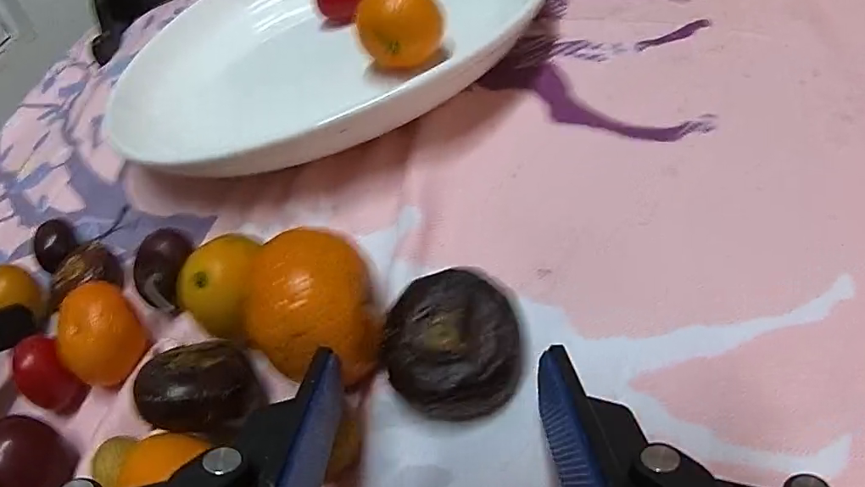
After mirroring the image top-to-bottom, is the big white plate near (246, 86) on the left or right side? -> left
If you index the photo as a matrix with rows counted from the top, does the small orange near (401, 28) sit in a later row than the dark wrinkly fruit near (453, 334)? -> no
